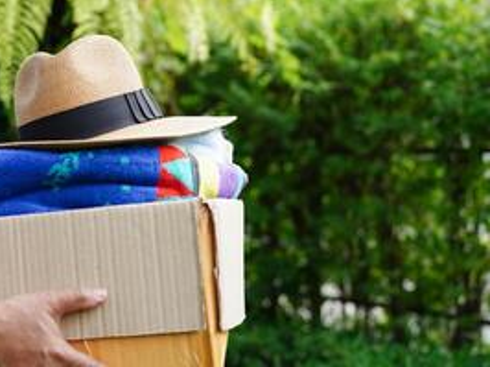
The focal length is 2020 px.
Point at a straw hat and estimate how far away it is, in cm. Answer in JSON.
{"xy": [93, 100], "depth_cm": 264.1}
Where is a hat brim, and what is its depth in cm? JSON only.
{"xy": [131, 133], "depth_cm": 253.7}
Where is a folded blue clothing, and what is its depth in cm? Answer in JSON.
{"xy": [70, 179], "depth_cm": 247.5}
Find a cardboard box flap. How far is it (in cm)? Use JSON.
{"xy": [93, 260], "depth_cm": 243.4}
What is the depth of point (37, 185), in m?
2.494
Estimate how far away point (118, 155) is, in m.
2.475
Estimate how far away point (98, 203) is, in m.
2.467
